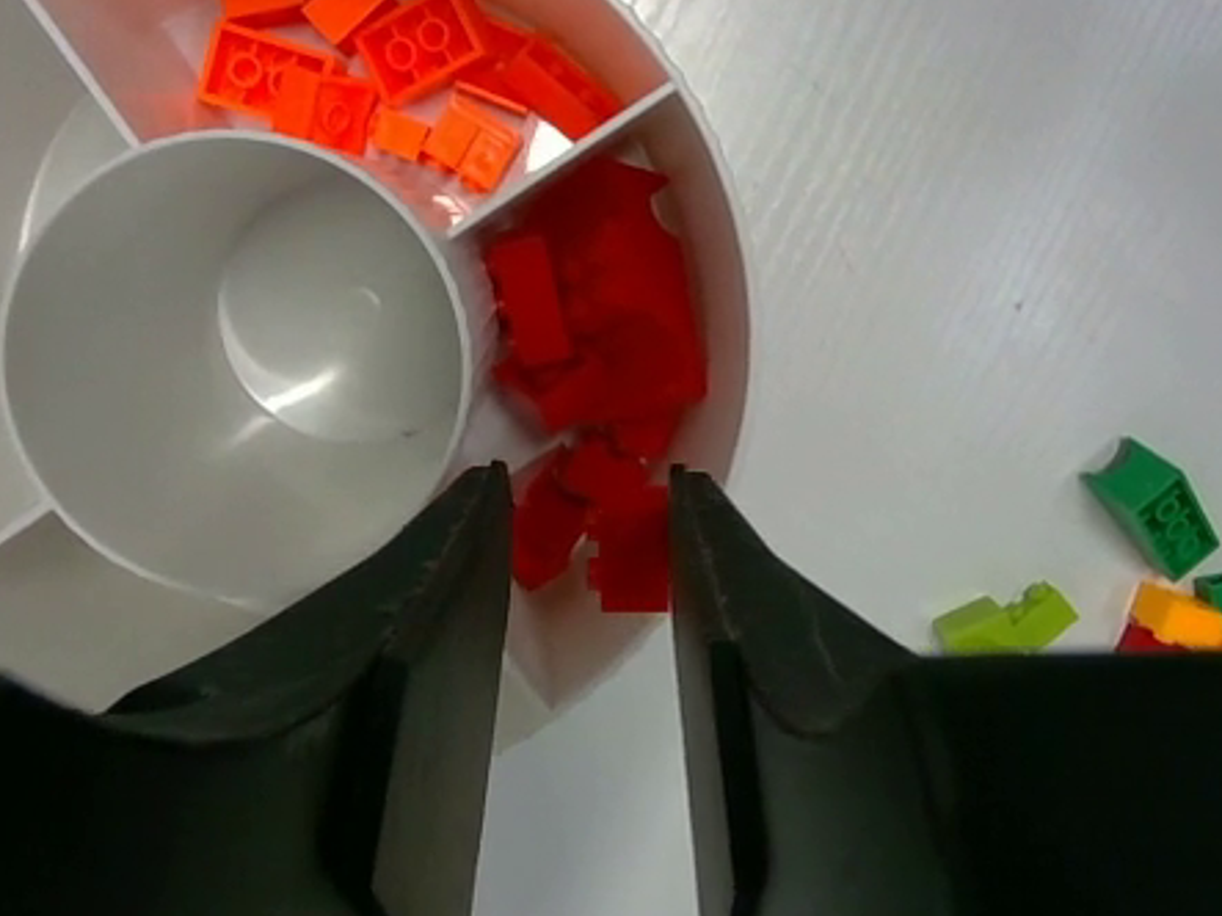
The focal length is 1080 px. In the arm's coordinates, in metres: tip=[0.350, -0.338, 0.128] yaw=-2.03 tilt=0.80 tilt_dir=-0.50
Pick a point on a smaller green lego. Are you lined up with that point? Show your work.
Smaller green lego: pixel (1140, 489)
Going straight down, the gripper lands at: (585, 440)
Error right in the image ≈ 0.135 m
Error up in the image ≈ -0.022 m
Image right, in the arm's axes = (cos(yaw), sin(yaw)) = (cos(-2.03), sin(-2.03)) = (-0.443, -0.896)
Image up, in the arm's axes = (-sin(yaw), cos(yaw)) = (0.896, -0.443)
Move = error right * image right + error up * image up = 0.135 * (-0.443, -0.896) + (-0.022) * (0.896, -0.443) = (-0.080, -0.111) m
New position = tip + move = (0.350, -0.338) + (-0.080, -0.111) = (0.270, -0.449) m
Length of the move = sqrt((-0.080)^2 + (-0.111)^2) = 0.137 m
Lined up (within 0.02 m)? 0.137 >= 0.02, so no
